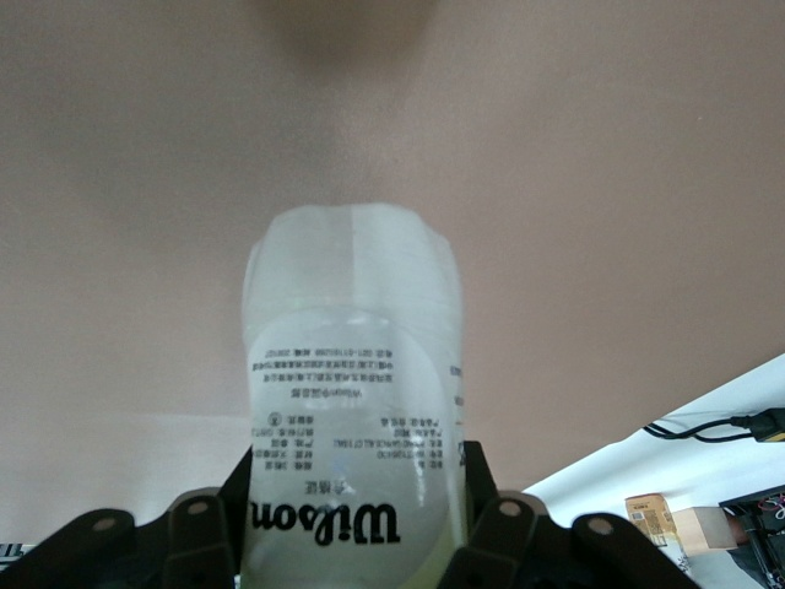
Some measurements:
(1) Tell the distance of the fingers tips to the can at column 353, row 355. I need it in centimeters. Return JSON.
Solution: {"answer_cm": 6}
